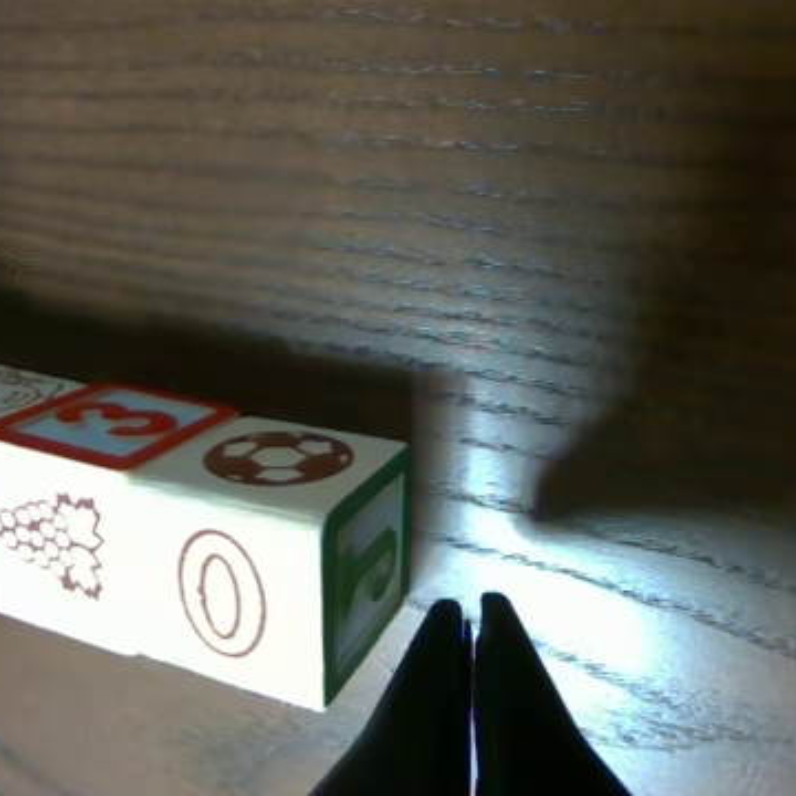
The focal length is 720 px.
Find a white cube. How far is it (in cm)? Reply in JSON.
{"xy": [275, 560], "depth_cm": 9.0}
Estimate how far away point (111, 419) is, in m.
0.11
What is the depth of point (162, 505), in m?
0.09
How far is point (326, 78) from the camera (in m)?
0.10
